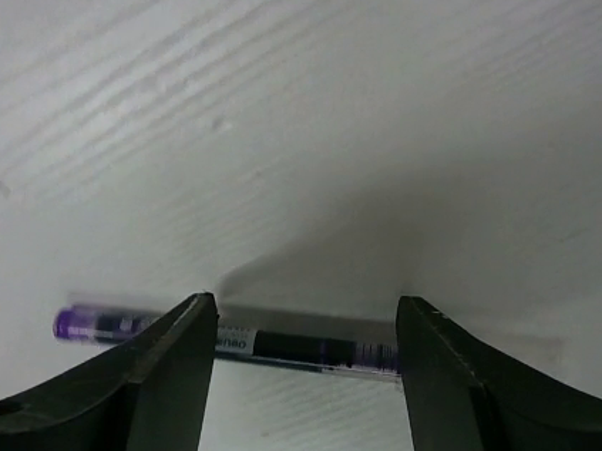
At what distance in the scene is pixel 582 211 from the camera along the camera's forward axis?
136 mm

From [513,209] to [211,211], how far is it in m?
0.076

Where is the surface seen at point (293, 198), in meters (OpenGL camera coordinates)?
(-0.002, 0.007, -0.144)

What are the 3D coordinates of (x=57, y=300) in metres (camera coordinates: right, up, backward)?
(-0.070, -0.022, -0.162)

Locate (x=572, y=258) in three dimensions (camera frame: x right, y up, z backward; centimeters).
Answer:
(6.8, -0.8, -13.9)

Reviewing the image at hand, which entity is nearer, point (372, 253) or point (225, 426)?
point (372, 253)

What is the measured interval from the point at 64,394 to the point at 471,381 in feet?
0.200

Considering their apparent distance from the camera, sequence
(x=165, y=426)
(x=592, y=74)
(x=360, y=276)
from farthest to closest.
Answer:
1. (x=360, y=276)
2. (x=592, y=74)
3. (x=165, y=426)

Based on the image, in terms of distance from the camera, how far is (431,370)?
106 mm

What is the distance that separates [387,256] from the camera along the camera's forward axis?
14.5 centimetres

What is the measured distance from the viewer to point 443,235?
0.142 meters

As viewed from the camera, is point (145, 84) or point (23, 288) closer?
point (145, 84)

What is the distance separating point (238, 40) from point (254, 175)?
0.033 m

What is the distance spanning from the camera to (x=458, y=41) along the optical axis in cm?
12.8

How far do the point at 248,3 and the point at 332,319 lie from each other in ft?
0.272

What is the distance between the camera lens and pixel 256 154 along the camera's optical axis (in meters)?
0.142

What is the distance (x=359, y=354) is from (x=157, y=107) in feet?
0.275

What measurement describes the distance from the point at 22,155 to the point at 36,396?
89 millimetres

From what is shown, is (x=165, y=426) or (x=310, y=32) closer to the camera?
(x=165, y=426)

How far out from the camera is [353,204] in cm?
14.2

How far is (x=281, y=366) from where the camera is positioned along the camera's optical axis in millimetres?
156

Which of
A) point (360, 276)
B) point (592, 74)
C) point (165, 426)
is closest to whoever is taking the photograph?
point (165, 426)

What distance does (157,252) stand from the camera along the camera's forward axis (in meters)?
0.153
